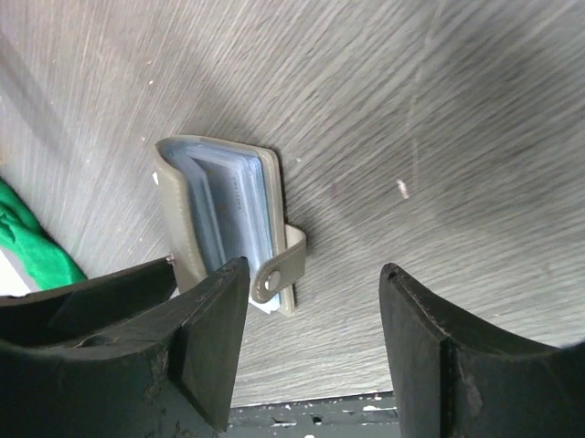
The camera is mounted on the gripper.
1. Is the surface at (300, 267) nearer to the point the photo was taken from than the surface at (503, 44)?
Nope
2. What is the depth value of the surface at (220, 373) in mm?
111 mm
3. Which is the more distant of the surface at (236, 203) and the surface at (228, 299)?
The surface at (236, 203)
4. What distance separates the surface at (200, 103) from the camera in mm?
217 mm
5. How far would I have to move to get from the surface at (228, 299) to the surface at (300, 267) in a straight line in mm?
87 mm
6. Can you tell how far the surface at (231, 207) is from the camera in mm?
209 mm
